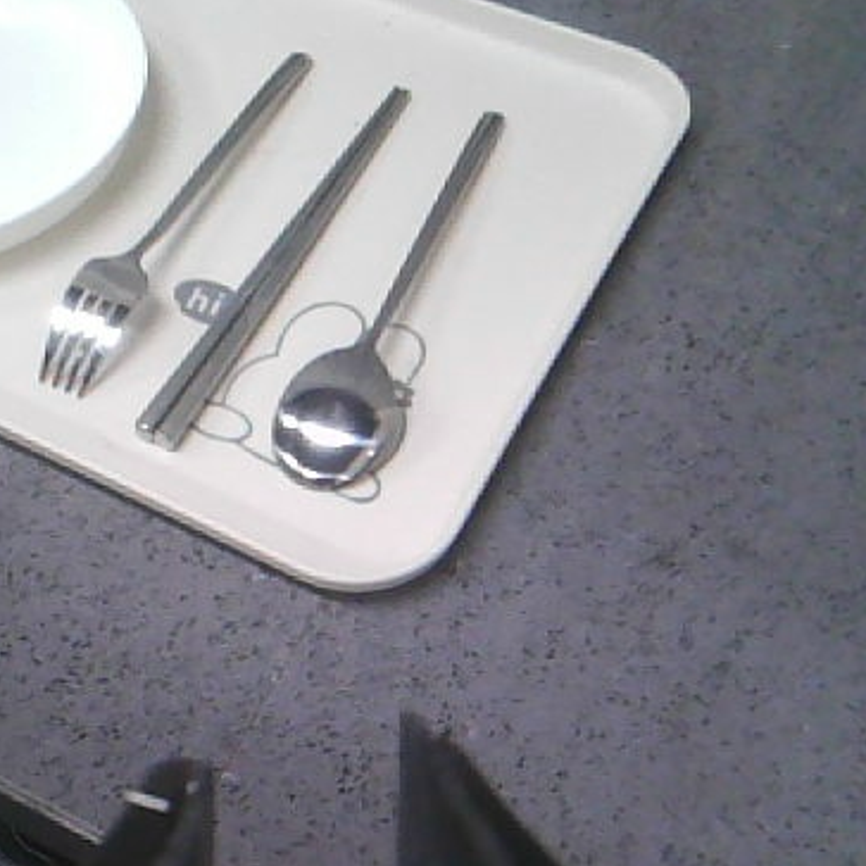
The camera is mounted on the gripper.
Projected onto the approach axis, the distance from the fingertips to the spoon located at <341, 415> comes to 260 millimetres.
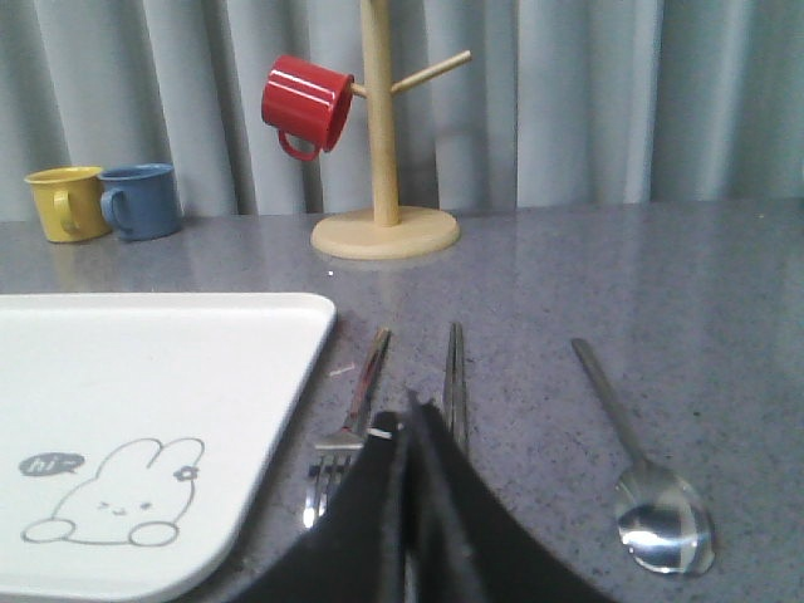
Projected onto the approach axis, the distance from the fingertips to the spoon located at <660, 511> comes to 105 millimetres.
